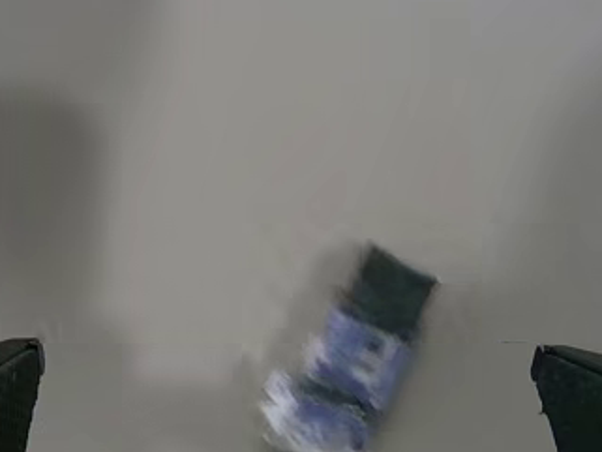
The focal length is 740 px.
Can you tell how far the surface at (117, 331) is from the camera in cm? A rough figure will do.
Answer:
About 18 cm.
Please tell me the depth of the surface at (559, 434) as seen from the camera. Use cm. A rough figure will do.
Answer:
Estimated at 10 cm.
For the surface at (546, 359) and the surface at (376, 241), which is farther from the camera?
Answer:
Farther: the surface at (376, 241)
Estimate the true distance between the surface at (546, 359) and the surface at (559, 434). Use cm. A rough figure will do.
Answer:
Close to 1 cm.
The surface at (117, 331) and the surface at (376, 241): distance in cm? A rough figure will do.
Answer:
Just about 7 cm.
